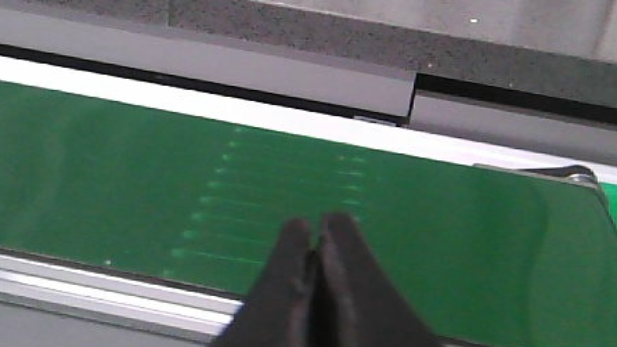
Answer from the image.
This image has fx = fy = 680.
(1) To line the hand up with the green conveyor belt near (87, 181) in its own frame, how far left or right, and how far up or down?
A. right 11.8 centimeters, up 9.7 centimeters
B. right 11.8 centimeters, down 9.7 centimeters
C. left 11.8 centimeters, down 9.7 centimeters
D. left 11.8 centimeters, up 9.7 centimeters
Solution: C
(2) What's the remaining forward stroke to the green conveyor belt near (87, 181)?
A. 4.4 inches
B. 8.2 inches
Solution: B
